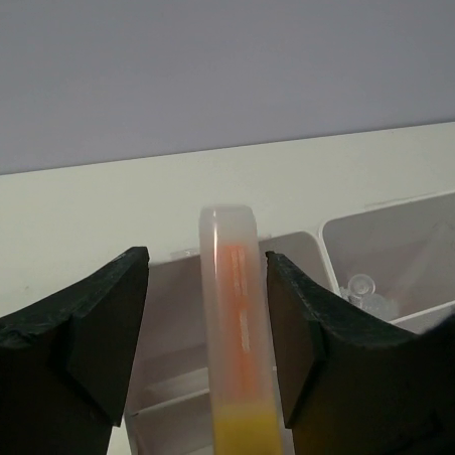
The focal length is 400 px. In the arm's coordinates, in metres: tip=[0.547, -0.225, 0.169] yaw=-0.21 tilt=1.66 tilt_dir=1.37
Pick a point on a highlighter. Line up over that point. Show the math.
Highlighter: at (239, 344)
Going straight down, the gripper lands at: (186, 396)
Gap right in the image ≈ 0.012 m
Gap up in the image ≈ -0.033 m, after correcting for the viewing angle (in raw pixels, the point is above the landing spot)
Image right, in the arm's axes = (cos(yaw), sin(yaw)) = (cos(-0.21), sin(-0.21)) = (0.978, -0.208)
Image up, in the arm's axes = (-sin(yaw), cos(yaw)) = (0.208, 0.978)
Move = gap right × image right + gap up × image up = 0.012 × (0.978, -0.208) + (-0.033) × (0.208, 0.978) = (0.005, -0.035) m
Goal = tip + move = (0.547, -0.225) + (0.005, -0.035) = (0.552, -0.260) m
Distance to move = √(0.005² + (-0.035)²) = 0.035 m
Lined up already (within 0.02 m)? 0.035 ≥ 0.02, so no
